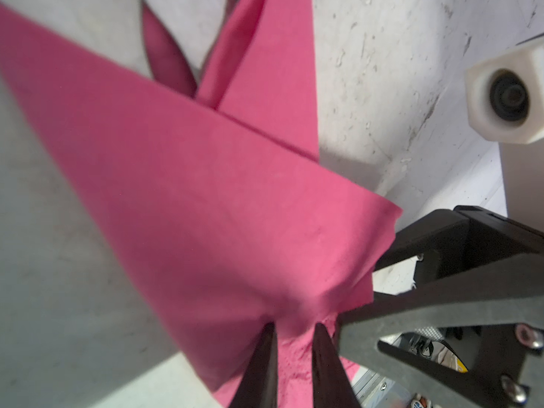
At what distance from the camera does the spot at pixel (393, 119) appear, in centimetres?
11.0
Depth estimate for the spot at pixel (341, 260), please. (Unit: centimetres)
10.6
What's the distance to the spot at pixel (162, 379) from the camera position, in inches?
3.7
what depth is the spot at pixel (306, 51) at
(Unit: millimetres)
68
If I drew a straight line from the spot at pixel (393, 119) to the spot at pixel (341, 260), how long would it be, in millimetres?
65
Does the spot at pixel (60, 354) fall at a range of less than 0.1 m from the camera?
Yes
